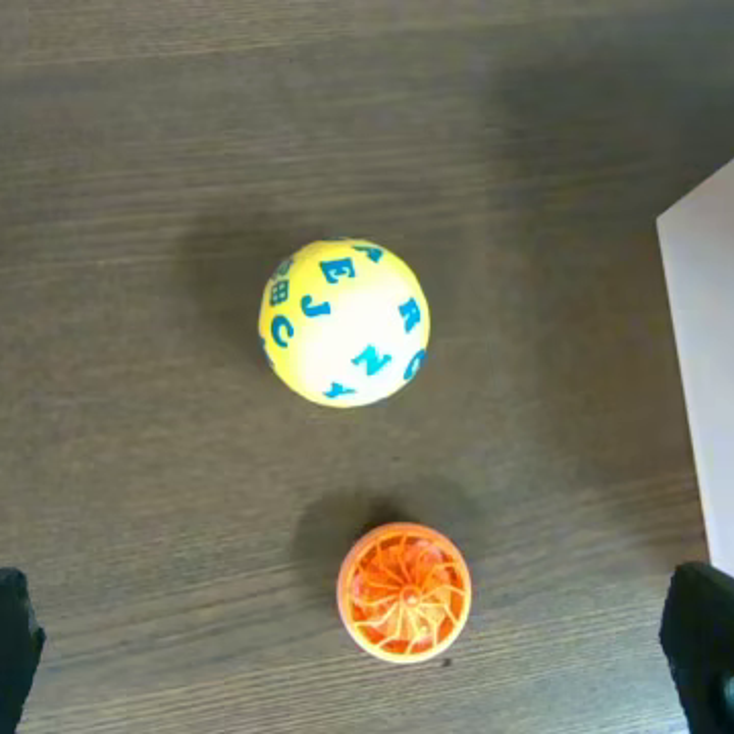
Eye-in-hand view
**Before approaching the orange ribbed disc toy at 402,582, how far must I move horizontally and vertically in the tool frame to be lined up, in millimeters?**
The alignment correction needed for the orange ribbed disc toy at 402,582 in gripper coordinates is 17 mm right and 111 mm down.

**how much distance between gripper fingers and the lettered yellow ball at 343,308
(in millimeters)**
About 147 mm from the lettered yellow ball at 343,308.

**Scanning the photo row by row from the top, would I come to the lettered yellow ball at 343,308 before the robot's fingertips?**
Yes.

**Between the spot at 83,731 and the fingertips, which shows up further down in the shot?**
The spot at 83,731 is further down in the shot.

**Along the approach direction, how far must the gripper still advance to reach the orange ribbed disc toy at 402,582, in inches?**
Roughly 4.7 in ahead of the tips.

